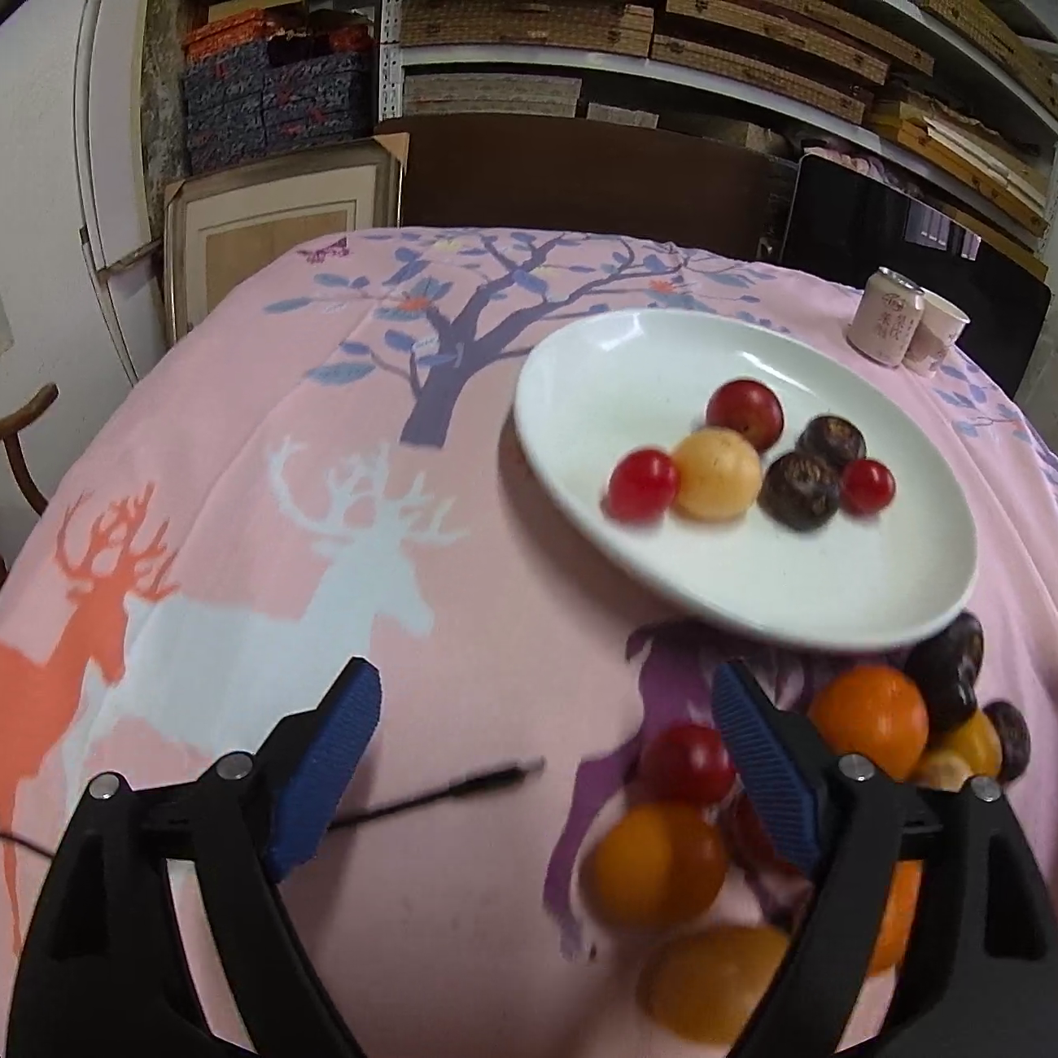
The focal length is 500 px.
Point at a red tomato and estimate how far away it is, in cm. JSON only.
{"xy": [644, 483], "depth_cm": 19.3}
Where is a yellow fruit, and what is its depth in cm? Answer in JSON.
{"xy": [716, 461], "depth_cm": 19.9}
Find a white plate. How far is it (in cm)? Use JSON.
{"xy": [617, 383], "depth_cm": 27.6}
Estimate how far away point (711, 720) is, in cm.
16.3
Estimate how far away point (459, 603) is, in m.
0.186
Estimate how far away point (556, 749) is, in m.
0.153
